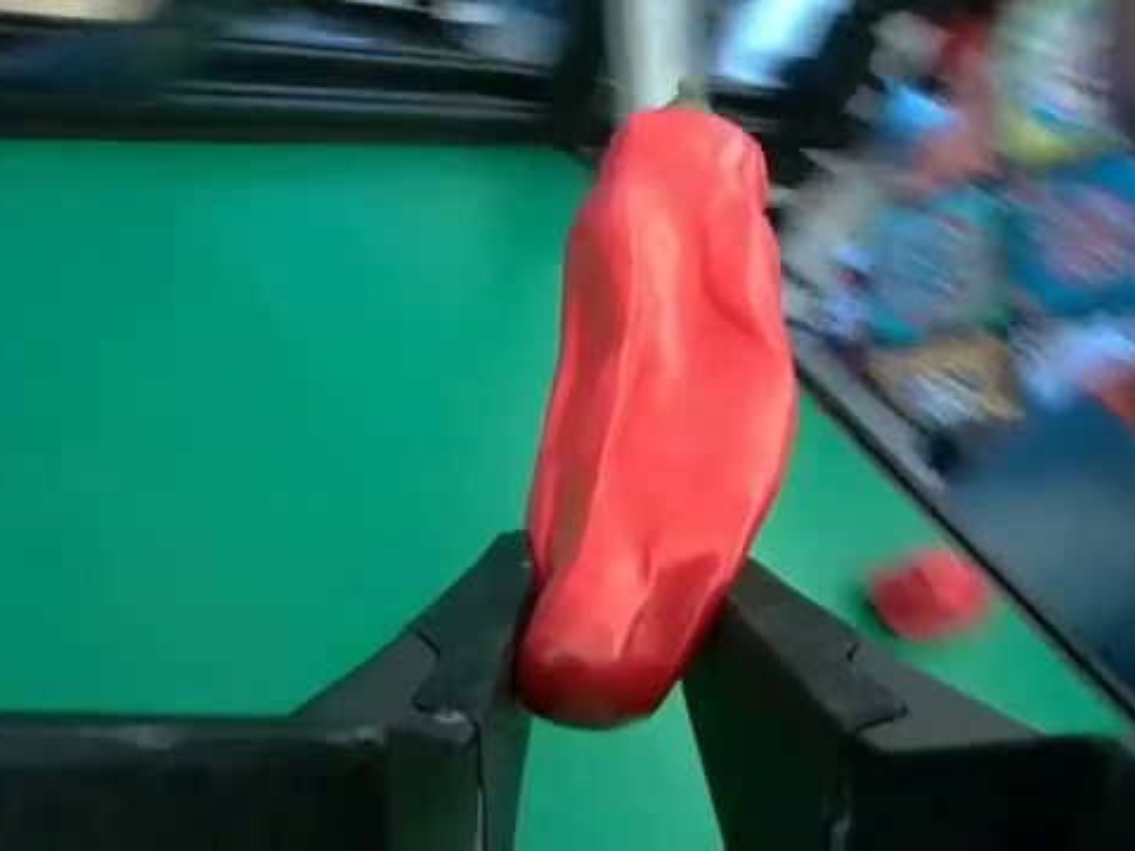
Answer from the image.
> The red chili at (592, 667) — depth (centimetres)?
The depth is 8.0 cm.
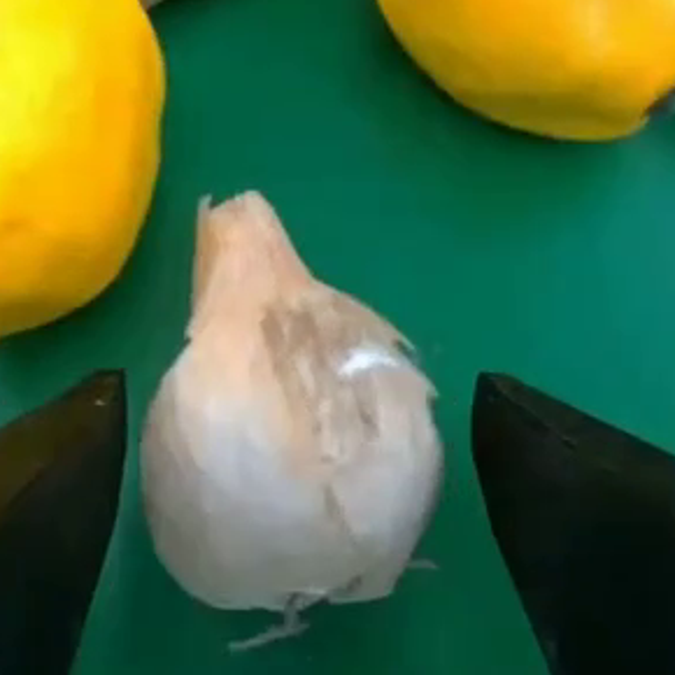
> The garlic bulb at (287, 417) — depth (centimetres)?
The depth is 9.1 cm.
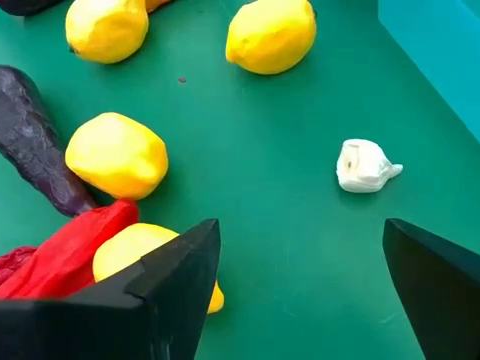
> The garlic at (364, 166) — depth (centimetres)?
The depth is 20.3 cm.
